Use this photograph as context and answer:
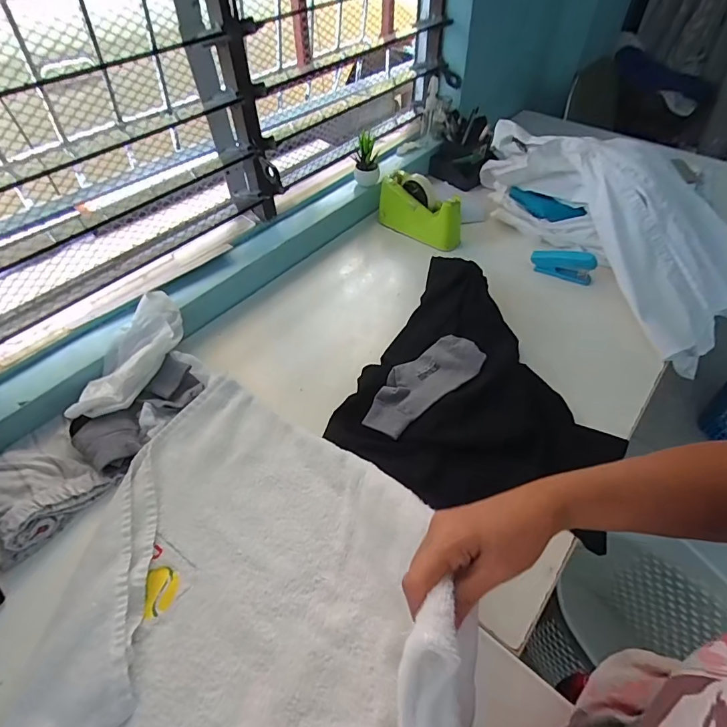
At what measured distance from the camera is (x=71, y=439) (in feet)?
2.063

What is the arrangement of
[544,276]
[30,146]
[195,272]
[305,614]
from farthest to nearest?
1. [544,276]
2. [195,272]
3. [30,146]
4. [305,614]

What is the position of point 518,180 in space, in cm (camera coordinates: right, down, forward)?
(32.6, -38.4, 90.8)

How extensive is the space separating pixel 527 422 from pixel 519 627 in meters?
0.276

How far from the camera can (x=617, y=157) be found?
832mm

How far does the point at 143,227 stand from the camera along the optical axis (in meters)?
0.779

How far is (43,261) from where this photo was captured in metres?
0.678

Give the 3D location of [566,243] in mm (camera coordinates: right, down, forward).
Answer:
(437, -259, 933)

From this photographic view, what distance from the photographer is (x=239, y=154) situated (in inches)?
30.21

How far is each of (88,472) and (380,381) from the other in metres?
0.434

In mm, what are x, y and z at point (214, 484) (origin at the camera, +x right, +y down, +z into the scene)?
(-204, 166, 594)

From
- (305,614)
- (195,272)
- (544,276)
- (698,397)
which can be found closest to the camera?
(305,614)

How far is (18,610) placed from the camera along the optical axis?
50.4 centimetres

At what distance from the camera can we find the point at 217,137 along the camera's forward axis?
0.778m

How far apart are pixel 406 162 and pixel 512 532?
1.032 m

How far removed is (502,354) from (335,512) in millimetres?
369

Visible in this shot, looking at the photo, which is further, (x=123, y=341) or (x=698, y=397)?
(x=698, y=397)

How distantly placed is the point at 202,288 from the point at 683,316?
0.889 meters

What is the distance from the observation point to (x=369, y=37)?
94.2cm

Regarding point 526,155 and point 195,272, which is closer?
point 195,272

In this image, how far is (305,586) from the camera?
0.514 meters

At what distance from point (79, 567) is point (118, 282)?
0.483 m

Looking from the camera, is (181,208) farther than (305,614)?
Yes
